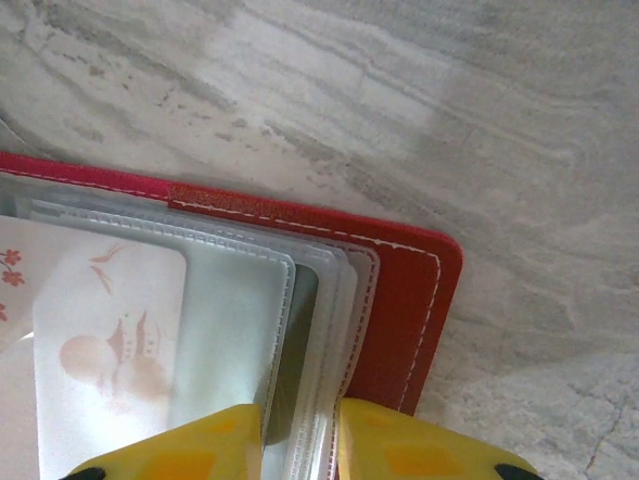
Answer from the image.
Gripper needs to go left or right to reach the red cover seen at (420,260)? right
